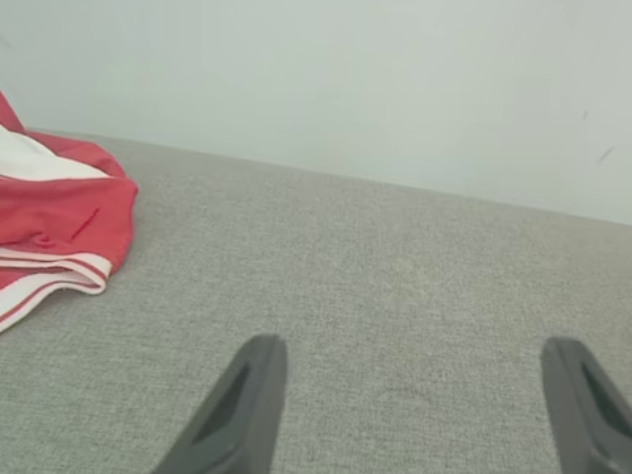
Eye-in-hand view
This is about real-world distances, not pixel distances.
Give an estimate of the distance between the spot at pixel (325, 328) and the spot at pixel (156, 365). Approx. 72 mm.
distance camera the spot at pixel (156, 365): Approx. 251 mm.
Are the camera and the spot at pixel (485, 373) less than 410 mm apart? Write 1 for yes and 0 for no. 1
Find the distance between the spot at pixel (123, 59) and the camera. Approx. 629 mm.
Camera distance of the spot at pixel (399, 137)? Approx. 633 mm.
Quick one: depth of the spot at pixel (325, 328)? Approx. 278 mm.
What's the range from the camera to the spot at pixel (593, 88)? Approx. 594 mm.
